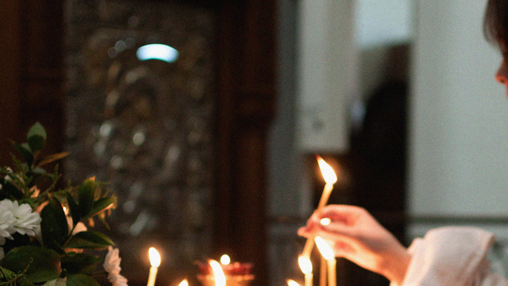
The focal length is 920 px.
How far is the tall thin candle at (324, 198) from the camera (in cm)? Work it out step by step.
Edges: (324, 159), (308, 257)
Real span ≈ 20.8 cm
Span in pixels = sqrt((324 - 308)^2 + (257 - 159)^2) = 99 px
Distance from the camera = focal length * real span / span in pixels = 920 * 20.8 / 99 = 193.3 cm
